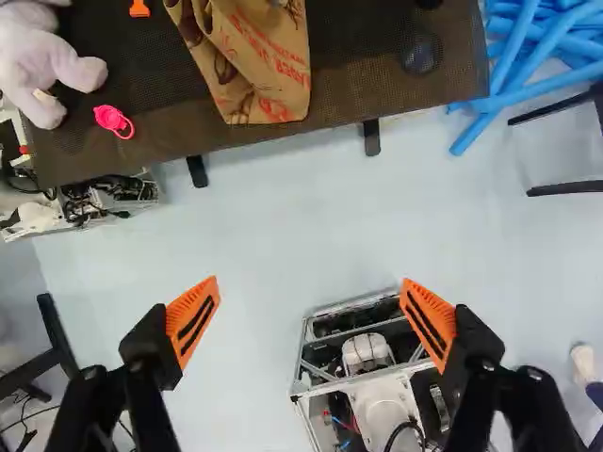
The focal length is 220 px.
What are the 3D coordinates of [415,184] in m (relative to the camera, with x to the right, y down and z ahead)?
(0.524, -0.252, 1.111)

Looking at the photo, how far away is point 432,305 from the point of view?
13.9 cm

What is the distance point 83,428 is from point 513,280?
1588 mm

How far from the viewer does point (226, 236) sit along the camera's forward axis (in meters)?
1.216

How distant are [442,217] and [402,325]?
59.1cm

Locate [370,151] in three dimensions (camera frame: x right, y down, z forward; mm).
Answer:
(293, -404, 1082)

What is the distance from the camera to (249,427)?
140.9 centimetres

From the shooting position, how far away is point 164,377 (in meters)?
0.111

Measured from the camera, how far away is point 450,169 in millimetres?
1091

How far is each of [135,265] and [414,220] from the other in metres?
1.552

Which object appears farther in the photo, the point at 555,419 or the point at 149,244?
the point at 149,244

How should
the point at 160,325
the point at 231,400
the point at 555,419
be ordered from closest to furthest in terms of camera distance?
the point at 555,419 → the point at 160,325 → the point at 231,400

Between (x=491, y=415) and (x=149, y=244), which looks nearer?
(x=491, y=415)

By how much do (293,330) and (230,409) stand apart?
27.10 inches

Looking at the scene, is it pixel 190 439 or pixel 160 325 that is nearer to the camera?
pixel 160 325

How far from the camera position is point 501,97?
34.69 inches

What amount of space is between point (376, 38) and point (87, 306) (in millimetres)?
1930

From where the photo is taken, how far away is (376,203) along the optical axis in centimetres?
113.9

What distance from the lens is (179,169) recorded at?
1174mm

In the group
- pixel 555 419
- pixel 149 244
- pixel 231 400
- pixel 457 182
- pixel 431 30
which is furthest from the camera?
pixel 231 400

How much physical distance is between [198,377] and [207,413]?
26.9cm

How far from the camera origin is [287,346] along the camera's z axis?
130.2 centimetres

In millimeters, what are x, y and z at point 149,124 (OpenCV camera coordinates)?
(-372, -256, 516)
